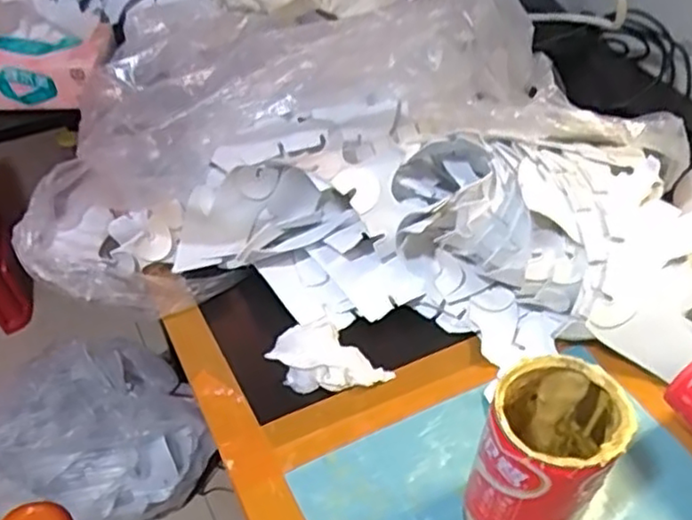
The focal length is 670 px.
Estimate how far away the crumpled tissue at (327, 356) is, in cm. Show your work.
Edge pixels: (267, 354), (394, 376)
True size ~ 9.5 cm
Apparent size = sqrt((394 - 267)**2 + (376 - 354)**2) = 129 px
Distance = focal length * true size / apparent size = 670 * 9.5 / 129 = 49.3 cm
